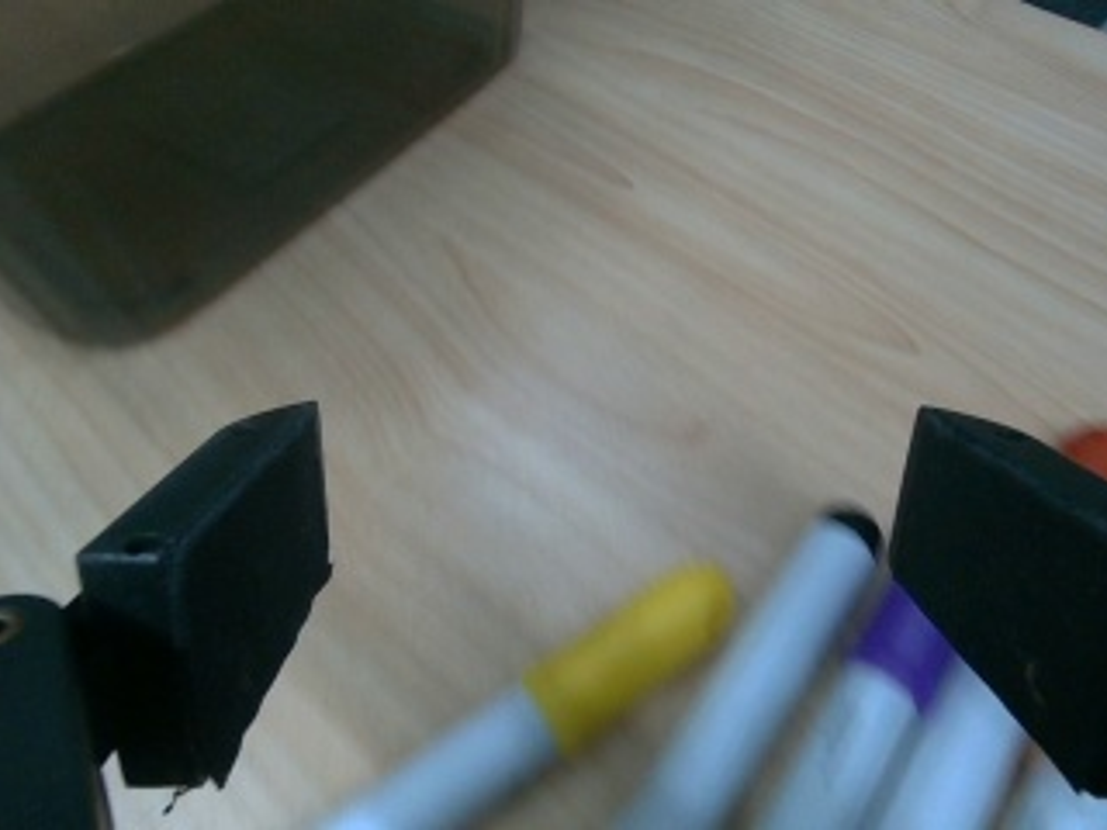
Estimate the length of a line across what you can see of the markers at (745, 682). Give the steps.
Actual size: about 1.6 cm
Edge pixels: (718, 665), (791, 711)
Size in the image = sqrt((791 - 718)^2 + (711 - 665)^2) = 86 px
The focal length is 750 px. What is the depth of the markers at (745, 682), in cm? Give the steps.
Depth = focal length * actual size / size in the image = 750 * 1.6 / 86 = 14.0 cm
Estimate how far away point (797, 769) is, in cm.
13.4
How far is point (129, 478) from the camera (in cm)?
18.3
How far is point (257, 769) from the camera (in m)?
0.146
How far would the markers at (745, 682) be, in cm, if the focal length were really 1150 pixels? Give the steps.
Depth = focal length * actual size / size in the image = 1150 * 1.6 / 86 = 21.4 cm
